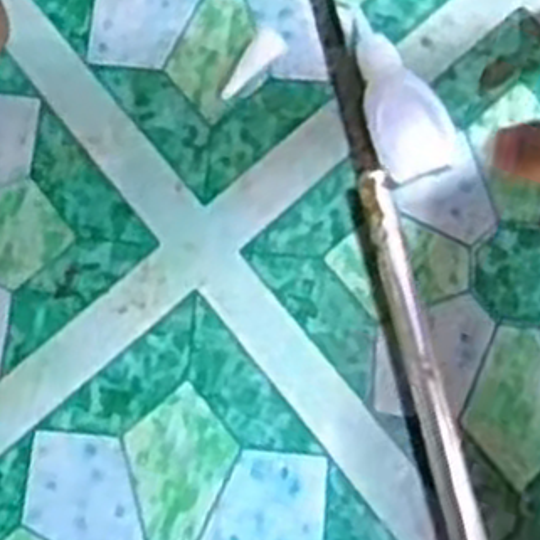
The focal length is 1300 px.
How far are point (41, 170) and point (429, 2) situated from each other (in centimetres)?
17.4

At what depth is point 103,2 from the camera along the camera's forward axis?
20.80 inches

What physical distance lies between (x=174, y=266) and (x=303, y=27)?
114 mm

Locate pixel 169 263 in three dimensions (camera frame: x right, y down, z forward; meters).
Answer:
(-0.039, -0.003, 0.494)

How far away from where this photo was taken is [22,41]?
0.517m

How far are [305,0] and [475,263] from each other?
129 mm

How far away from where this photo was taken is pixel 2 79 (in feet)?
1.688

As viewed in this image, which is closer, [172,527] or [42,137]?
[172,527]

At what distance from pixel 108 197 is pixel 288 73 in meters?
0.089

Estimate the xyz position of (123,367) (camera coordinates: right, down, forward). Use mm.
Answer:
(-54, 36, 480)

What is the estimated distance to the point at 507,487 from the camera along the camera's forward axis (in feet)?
1.555

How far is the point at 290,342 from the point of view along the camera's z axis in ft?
1.597

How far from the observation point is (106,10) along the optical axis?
52.7 cm

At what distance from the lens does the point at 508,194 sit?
51.0cm

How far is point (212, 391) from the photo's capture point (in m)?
0.479

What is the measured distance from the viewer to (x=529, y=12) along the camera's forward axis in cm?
53.4

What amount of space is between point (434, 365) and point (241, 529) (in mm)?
91

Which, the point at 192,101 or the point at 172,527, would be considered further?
the point at 192,101

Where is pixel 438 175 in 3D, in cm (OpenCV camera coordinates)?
(6.5, -3.7, 50.9)

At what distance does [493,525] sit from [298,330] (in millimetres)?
98
